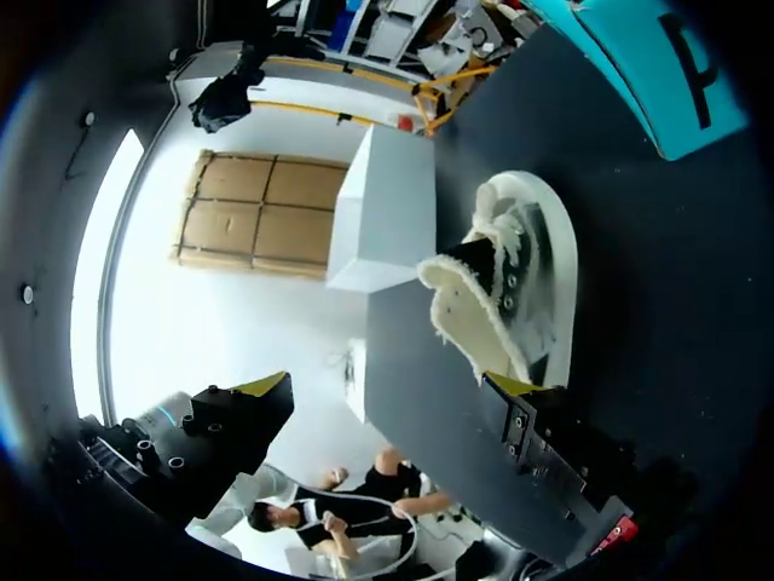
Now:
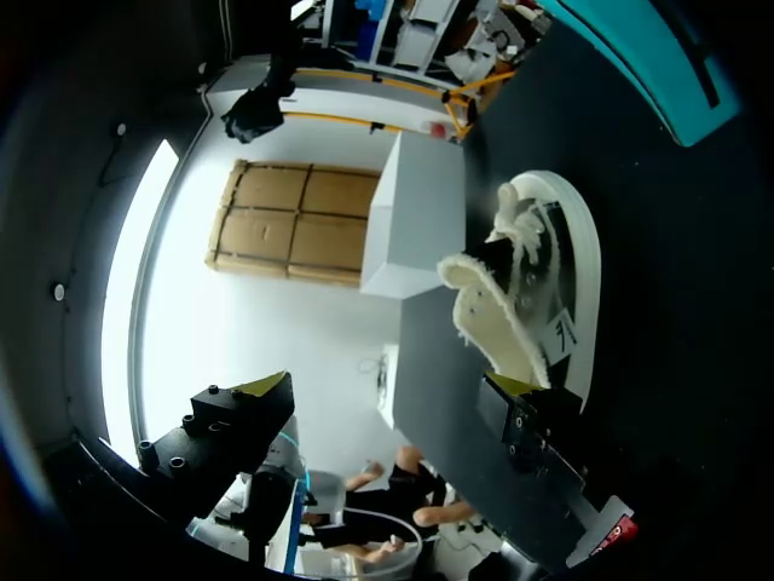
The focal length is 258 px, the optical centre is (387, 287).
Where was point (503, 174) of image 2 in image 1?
[478, 173]
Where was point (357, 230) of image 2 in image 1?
[322, 223]
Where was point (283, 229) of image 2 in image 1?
[247, 221]
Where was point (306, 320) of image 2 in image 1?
[271, 314]
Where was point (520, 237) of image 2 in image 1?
[500, 238]
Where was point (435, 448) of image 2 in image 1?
[413, 443]
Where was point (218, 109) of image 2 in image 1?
[185, 97]
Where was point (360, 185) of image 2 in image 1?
[326, 177]
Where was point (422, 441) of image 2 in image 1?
[400, 437]
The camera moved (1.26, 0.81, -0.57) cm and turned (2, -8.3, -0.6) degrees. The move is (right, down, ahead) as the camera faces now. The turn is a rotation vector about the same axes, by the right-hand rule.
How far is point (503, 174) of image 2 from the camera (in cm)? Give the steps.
Match in image 1: (478, 173)
Lens distortion: too large to triangulate
Estimated depth ~ 33.3 cm
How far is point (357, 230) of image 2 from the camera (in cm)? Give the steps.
Match in image 1: (322, 223)
Lens distortion: small
With the camera's turn undone = (322, 223) rotated by (-2, 8.3, 0.6) degrees = (362, 234)
Disparity in x = 362 - 357 = 5 px, too small to triangulate
Estimated depth ~ 157.1 cm
